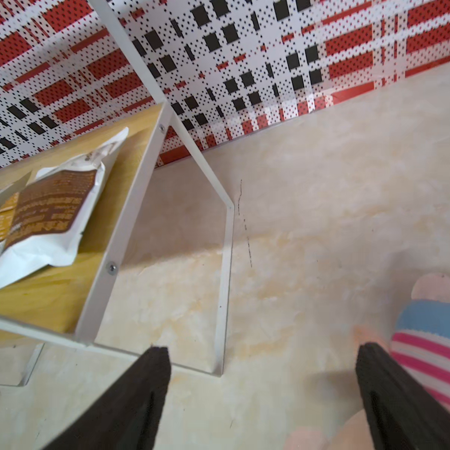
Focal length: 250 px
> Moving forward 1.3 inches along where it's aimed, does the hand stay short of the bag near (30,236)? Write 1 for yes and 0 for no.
1
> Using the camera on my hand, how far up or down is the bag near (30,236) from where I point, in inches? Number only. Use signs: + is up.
0.7
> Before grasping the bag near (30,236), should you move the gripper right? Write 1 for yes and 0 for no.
0
